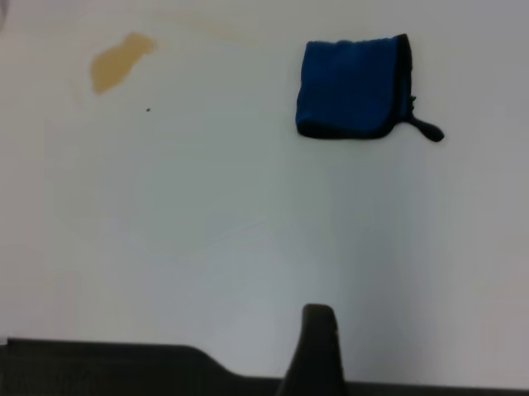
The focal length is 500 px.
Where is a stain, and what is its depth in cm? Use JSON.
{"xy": [120, 62], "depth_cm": 58.2}
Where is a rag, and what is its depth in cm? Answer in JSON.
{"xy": [351, 87], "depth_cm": 54.1}
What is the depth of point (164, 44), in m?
0.585
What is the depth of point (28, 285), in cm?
51.6
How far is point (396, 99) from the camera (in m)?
0.532
